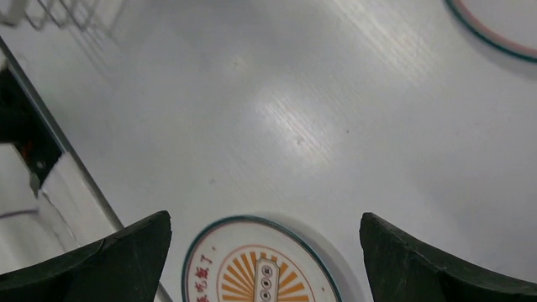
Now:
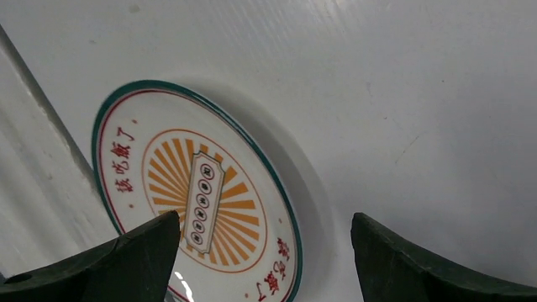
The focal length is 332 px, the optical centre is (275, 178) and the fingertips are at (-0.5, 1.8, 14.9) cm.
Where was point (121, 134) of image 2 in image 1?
[203, 259]
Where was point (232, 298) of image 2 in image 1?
out of view
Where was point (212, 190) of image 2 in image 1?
[271, 284]
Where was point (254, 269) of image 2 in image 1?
out of view
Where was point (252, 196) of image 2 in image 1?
[300, 279]
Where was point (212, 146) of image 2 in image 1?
[268, 251]
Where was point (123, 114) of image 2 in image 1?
[205, 245]
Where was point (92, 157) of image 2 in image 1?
[181, 286]
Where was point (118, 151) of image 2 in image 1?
[200, 273]
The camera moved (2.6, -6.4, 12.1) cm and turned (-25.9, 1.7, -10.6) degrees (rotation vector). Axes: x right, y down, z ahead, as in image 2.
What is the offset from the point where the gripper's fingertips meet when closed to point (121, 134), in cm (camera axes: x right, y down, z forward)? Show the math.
In image 1: (203, 259)
Lens distortion: small
Corrected for the turn = (203, 259) rotated by (25.9, -1.7, 10.6) degrees = (193, 91)
Shift in x = 193 - 121 = 72 px
Pixels from centre = 193 - 275 = -82 px
Depth = (focal length * move right - pixels from centre * move ahead) / shift = (332 * 2.6 - (-82) * 12.1) / 72 = (863.2 - (-992.2)) / 72 = 1855.4 / 72 = 25.8 cm
Right of the camera ≈ -12.1 cm
Down from the camera ≈ -3.5 cm
Offset = (right, down, depth) - fingertips = (-12.1, -3.5, 25.8) - (-0.5, 1.8, 14.9) = (-11.6, -5.3, 10.9) cm
Would closing now pinch that exact spot? no
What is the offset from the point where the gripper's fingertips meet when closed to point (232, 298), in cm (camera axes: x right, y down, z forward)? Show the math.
In image 1: out of view, so can't triangulate
Depth ≈ 27.8 cm
Right of the camera = (x - centre x) * depth / focal length = (232 - 275) * 27.8 / 332 = -3.6 cm
Down from the camera = (y - centre y) * depth / focal length = (298 - 178) * 27.8 / 332 = 10.0 cm
Offset = (right, down, depth) - fingertips = (-3.6, 10.0, 27.8) - (-0.5, 1.8, 14.9) = (-3.1, 8.2, 12.9) cm
Would closing now pinch that exact spot? no
